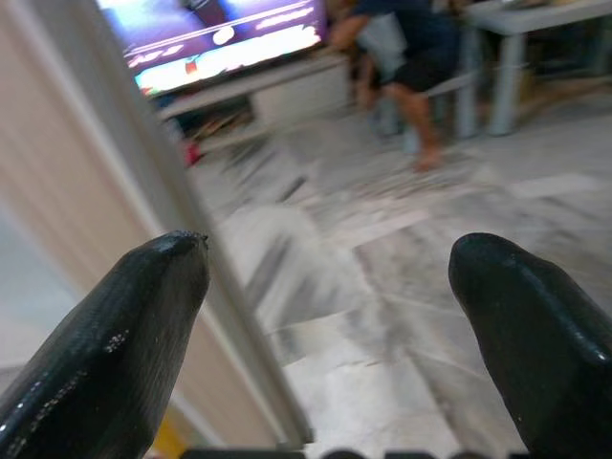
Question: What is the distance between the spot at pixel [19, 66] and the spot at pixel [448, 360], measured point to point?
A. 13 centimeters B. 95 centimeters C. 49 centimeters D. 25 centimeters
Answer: B

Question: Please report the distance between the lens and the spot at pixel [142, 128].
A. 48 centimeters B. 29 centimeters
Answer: B

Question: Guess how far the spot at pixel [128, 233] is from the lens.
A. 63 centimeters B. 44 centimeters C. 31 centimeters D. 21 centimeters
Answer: C

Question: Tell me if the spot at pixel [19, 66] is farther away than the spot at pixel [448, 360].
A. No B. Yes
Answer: A

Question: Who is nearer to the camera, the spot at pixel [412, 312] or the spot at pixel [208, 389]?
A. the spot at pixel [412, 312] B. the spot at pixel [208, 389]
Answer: B

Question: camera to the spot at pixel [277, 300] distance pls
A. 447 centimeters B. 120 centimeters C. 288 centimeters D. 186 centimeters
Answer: B

